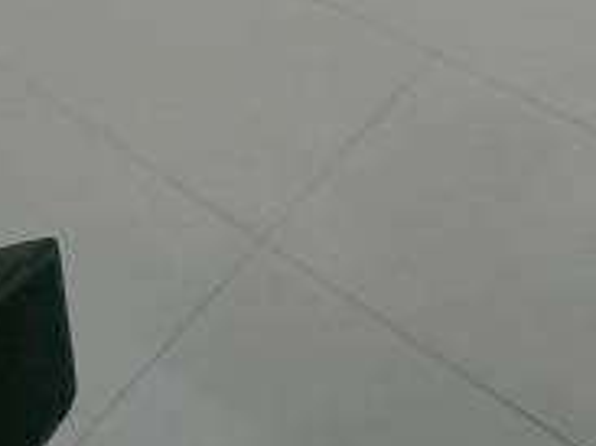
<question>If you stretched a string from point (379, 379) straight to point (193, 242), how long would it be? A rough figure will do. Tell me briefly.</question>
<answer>I get 0.07 m.</answer>
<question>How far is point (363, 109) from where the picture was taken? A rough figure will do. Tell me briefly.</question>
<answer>It's about 0.24 m away.</answer>
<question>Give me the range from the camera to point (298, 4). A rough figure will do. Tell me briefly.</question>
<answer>Estimated at 0.27 m.</answer>
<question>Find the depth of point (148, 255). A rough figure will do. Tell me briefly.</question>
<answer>I'd say 0.22 m.</answer>
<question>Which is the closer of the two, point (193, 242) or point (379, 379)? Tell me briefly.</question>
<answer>Point (379, 379) sits closer.</answer>
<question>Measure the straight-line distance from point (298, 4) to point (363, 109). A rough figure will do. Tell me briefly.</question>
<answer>0.06 m or so.</answer>
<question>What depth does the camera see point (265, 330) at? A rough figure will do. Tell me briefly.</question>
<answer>Its depth is about 0.20 m.</answer>
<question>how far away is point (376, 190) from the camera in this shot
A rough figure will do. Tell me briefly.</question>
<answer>That's 0.22 m.</answer>
